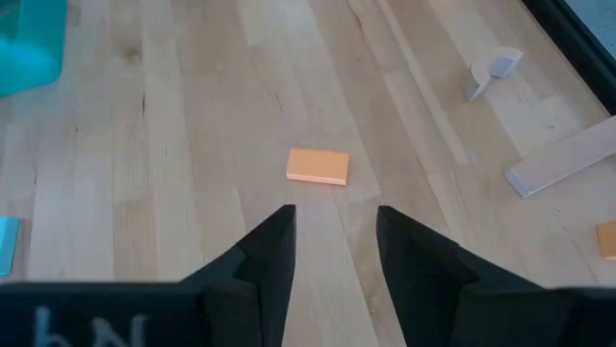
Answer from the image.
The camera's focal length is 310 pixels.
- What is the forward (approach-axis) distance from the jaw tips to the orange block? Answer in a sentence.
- In the gripper's forward direction, the gap from the tips to the orange block measures 20.2 centimetres.
